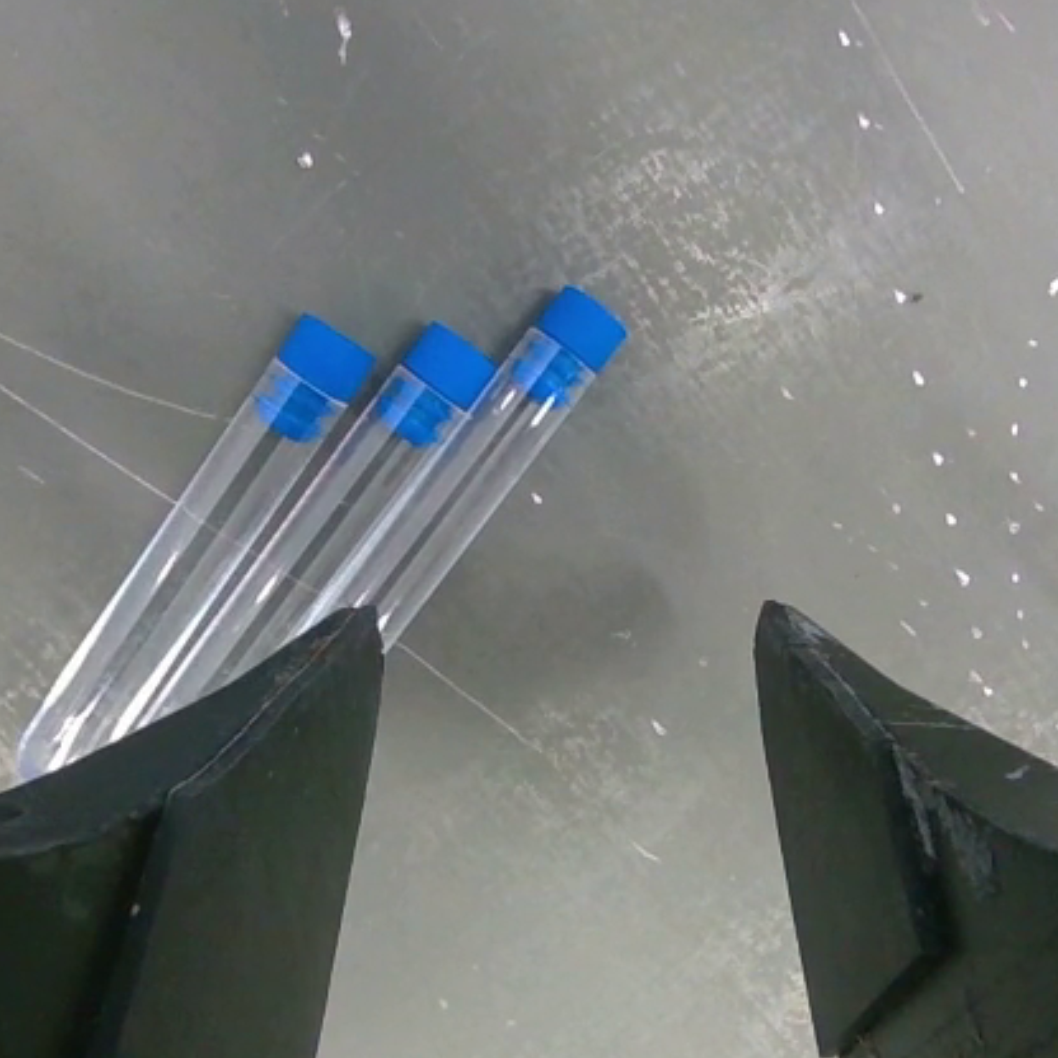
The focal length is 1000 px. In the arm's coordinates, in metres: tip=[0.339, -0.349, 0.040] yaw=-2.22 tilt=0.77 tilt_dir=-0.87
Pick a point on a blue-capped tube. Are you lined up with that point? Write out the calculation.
Blue-capped tube: pixel (242, 492)
Going straight down, the gripper lands at: (539, 601)
Error right in the picture ~ -0.047 m
Error up in the picture ~ 0.021 m
Picture right, in the arm's axes = (cos(yaw), sin(yaw)) = (cos(-2.22), sin(-2.22)) = (-0.605, -0.797)
Picture up, in the arm's axes = (-sin(yaw), cos(yaw)) = (0.797, -0.605)
Move = error right * picture right + error up * picture up = -0.047 * (-0.605, -0.797) + 0.021 * (0.797, -0.605) = (0.045, 0.025) m
Target = tip + move = (0.339, -0.349) + (0.045, 0.025) = (0.384, -0.324) m
Length of the move = sqrt(0.045**2 + 0.025**2) = 0.051 m
Lined up (within 0.02 m)? 0.051 >= 0.02, so no
